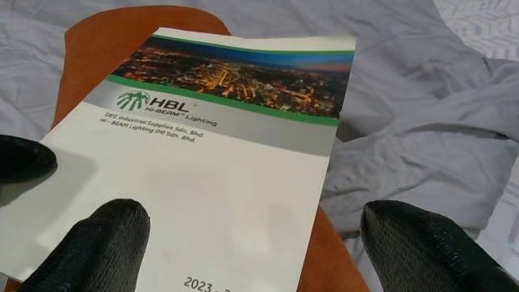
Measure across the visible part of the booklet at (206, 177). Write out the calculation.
Real span ≈ 12.2 cm
Opposite edges: (46, 136), (316, 206)
Apparent span = √((316 − 46)² + (206 − 136)²) = 279 px
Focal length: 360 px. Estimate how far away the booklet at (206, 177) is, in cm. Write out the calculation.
Distance from the camera = focal length × real span ÷ apparent span = 360 × 12.2 ÷ 279 = 15.7 cm
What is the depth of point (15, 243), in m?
0.131
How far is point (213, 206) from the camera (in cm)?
14.0
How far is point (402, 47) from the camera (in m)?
0.287
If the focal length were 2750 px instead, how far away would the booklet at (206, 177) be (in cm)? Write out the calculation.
Distance from the camera = focal length × real span ÷ apparent span = 2750 × 12.2 ÷ 279 = 120.3 cm
